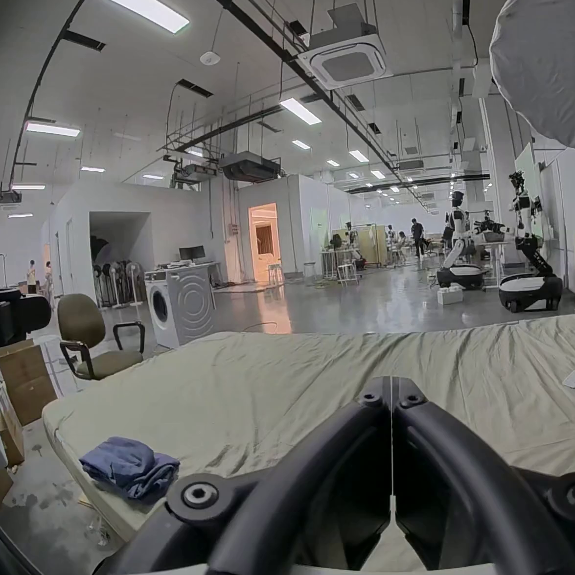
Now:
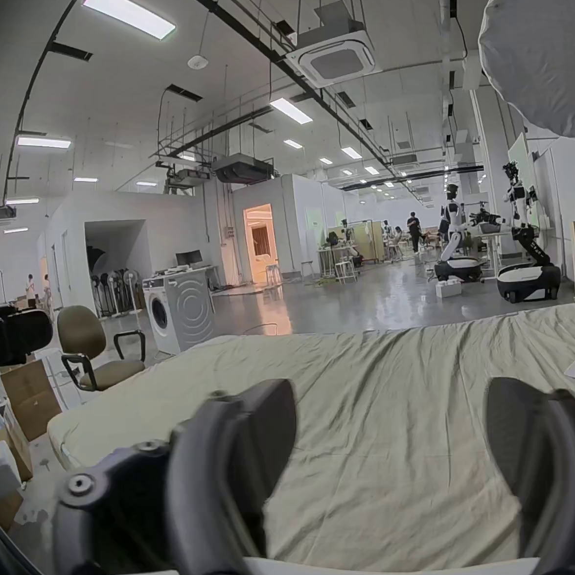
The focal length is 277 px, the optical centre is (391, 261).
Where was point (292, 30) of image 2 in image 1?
[305, 30]
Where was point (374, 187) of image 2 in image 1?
[379, 191]
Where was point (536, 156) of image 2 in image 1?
[542, 166]
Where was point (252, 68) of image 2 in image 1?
[264, 66]
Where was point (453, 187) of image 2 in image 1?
[459, 194]
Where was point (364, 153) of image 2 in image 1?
[371, 157]
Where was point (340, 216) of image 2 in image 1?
[345, 219]
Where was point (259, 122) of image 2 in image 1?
[268, 121]
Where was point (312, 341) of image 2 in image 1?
[311, 341]
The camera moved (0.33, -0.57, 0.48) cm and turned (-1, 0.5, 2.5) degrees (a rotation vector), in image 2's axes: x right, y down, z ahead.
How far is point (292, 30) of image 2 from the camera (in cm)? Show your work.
Match in image 1: (305, 30)
Lens distortion: too large to triangulate
Depth by eye ~ 398.0 cm
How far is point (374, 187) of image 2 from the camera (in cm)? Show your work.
Match in image 1: (379, 191)
Lens distortion: small
Corrected for the turn = (379, 191) rotated by (1, -0.5, -2.5) degrees = (373, 186)
Shift in x = 373 - 374 = -1 px, too small to triangulate
Depth by eye ~ 776.6 cm
